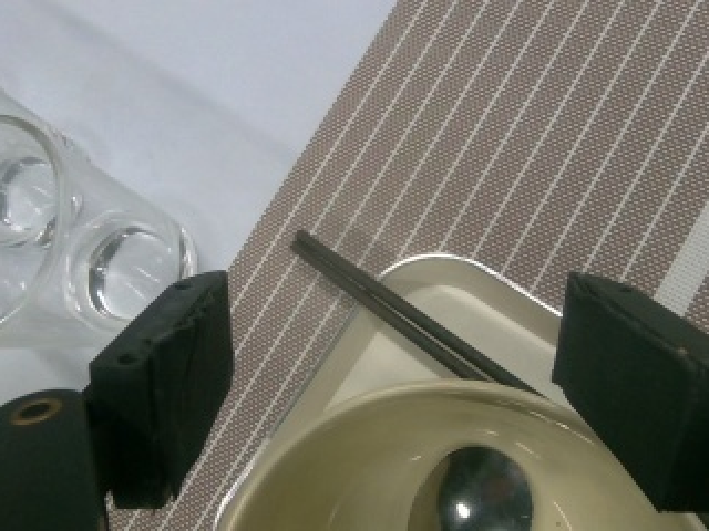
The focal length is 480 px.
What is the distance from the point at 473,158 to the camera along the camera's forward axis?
0.655ft

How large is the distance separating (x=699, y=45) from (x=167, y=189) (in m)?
0.234

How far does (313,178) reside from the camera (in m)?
0.214

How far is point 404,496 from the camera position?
157 millimetres

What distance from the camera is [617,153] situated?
187 millimetres

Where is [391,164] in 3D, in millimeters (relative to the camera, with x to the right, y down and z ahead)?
(16, -43, 207)

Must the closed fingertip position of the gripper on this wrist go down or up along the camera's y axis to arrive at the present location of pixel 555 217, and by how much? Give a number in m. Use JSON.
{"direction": "up", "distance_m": 0.025}

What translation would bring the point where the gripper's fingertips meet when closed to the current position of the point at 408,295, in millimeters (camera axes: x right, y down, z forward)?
(14, 5, 77)

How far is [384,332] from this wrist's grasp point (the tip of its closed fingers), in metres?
0.080

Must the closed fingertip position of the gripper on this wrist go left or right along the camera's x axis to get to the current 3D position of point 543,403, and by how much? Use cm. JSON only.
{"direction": "right", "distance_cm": 3.0}

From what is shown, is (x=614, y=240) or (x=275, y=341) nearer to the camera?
(x=614, y=240)

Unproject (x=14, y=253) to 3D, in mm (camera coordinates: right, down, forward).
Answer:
(-174, -6, 243)

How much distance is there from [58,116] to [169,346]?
0.244 metres

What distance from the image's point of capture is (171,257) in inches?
8.68

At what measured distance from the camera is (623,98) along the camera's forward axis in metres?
0.191

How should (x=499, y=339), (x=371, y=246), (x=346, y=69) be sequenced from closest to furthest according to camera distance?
(x=499, y=339) < (x=371, y=246) < (x=346, y=69)

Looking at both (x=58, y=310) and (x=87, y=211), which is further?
(x=87, y=211)

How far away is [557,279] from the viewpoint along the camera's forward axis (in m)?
0.183

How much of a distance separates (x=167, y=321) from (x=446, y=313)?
12.9 centimetres

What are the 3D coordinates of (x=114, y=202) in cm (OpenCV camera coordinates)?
(-11.8, -3.1, 23.5)

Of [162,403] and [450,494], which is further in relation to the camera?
[450,494]

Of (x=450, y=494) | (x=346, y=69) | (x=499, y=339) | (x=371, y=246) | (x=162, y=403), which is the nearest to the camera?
(x=162, y=403)

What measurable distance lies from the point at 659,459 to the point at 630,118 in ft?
0.527

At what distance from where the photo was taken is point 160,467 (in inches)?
2.68

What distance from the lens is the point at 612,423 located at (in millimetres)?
80

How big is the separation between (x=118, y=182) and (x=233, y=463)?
0.146 m

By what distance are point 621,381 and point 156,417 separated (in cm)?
7.2
